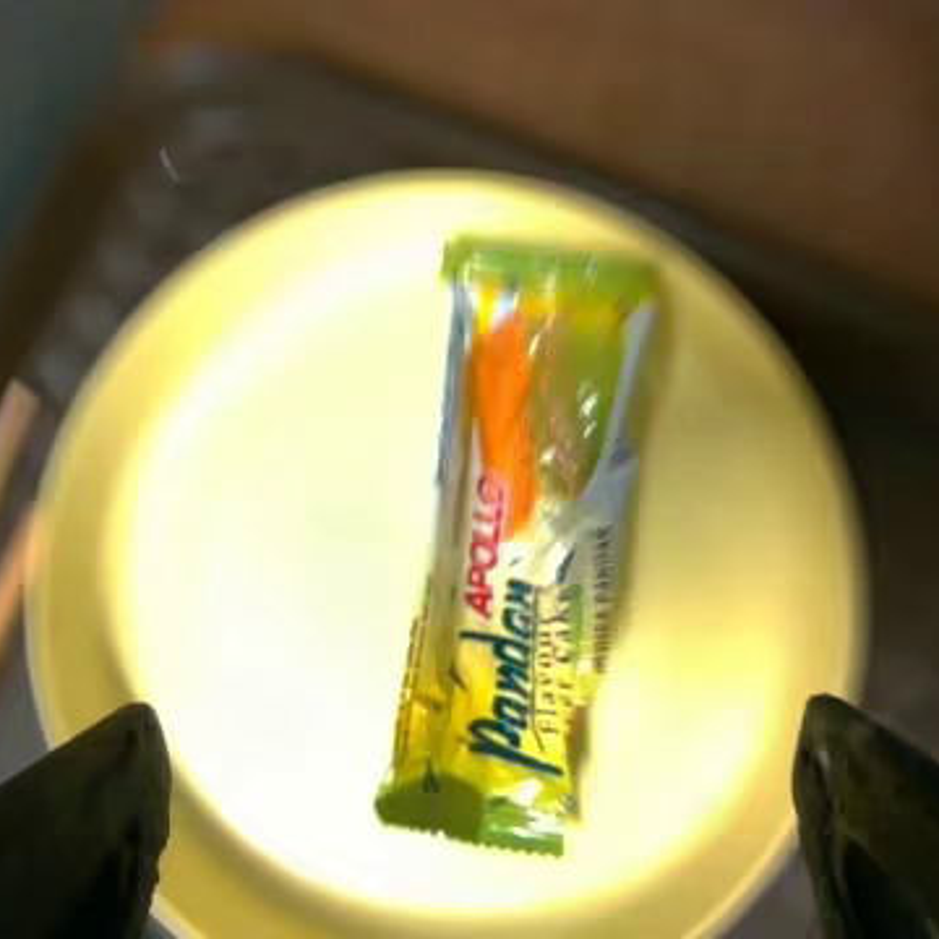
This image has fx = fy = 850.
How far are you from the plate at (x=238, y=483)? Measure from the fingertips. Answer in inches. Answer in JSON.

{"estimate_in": 5.3}

